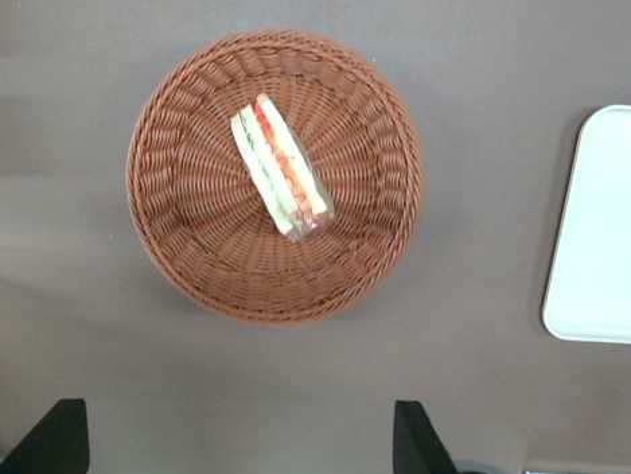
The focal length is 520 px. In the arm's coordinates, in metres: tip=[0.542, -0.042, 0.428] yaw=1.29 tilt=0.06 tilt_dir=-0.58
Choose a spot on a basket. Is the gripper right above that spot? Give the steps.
Basket: pixel (209, 234)
Going straight down, the gripper lands at: (273, 226)
Error right in the picture: about -0.075 m
Error up in the picture: about -0.033 m
Picture right, in the arm's axes = (cos(yaw), sin(yaw)) = (cos(1.29), sin(1.29)) = (0.277, 0.961)
Picture up, in the arm's axes = (-sin(yaw), cos(yaw)) = (-0.961, 0.277)
Move = error right * picture right + error up * picture up = -0.075 * (0.277, 0.961) + (-0.033) * (-0.961, 0.277) = (0.011, -0.081) m
Goal = tip + move = (0.542, -0.042) + (0.011, -0.081) = (0.553, -0.123) m
Length of the move = sqrt(0.011^2 + (-0.081)^2) = 0.082 m
Lined up (within 0.02 m)? 0.082 >= 0.02, so no
